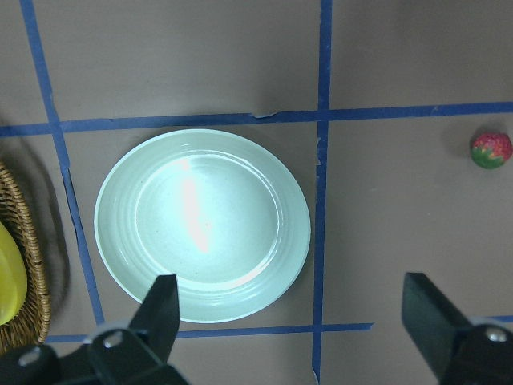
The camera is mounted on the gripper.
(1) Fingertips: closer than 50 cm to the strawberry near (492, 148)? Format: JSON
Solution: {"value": true}
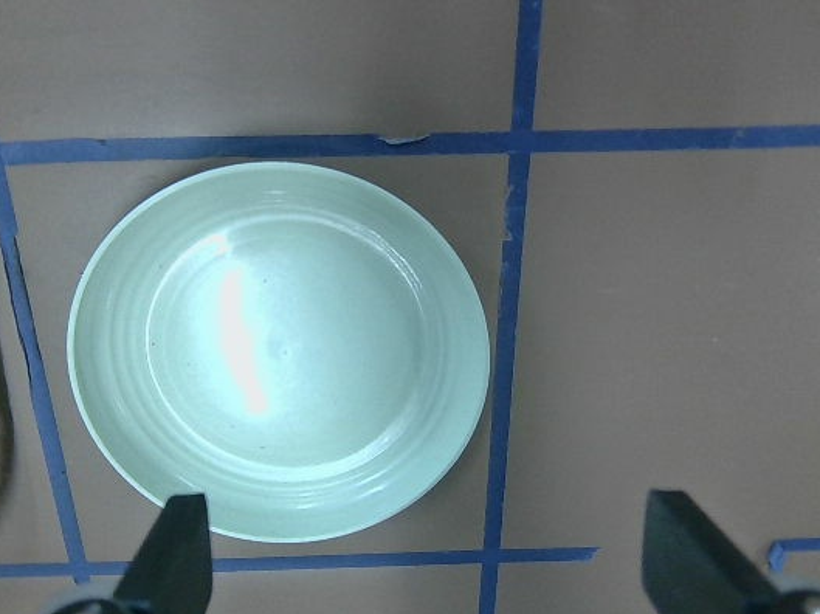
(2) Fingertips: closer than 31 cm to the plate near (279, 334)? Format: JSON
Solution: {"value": true}
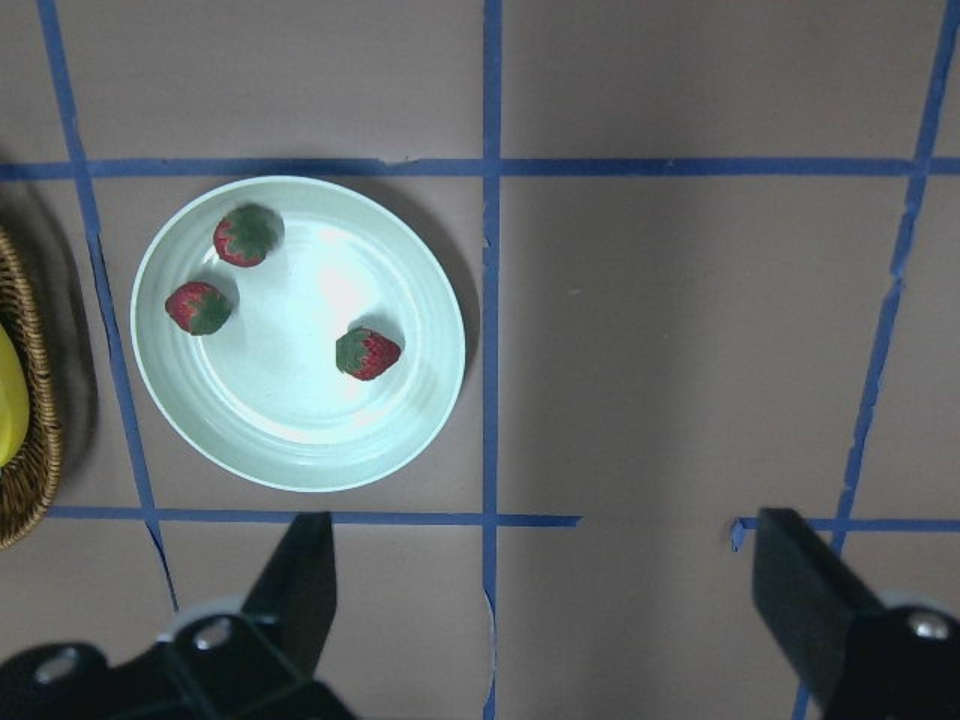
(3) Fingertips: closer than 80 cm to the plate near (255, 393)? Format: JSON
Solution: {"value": true}
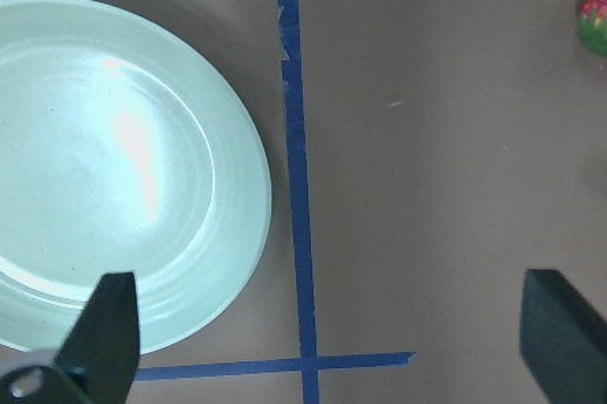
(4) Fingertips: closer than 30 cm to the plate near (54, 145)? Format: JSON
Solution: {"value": true}
